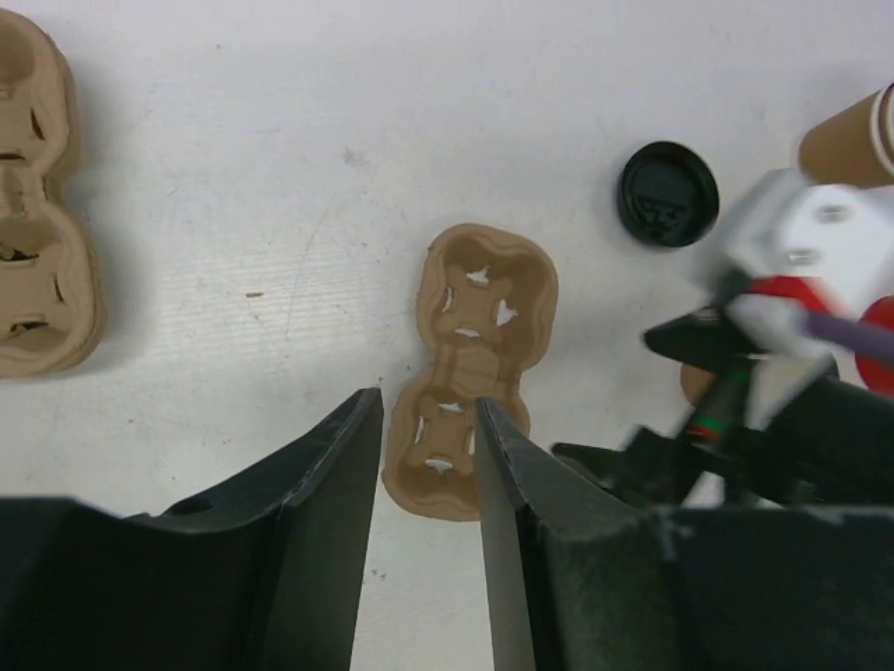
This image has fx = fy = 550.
I need the distance from the fingertips to the round black plastic lid near <668, 199>. [inches] Reply in plain English.
It's 15.9 in.

I need the distance from the fingertips to the tan pulp cup carrier near <50, 297>. [inches] Reply in plain English.
It's 12.7 in.

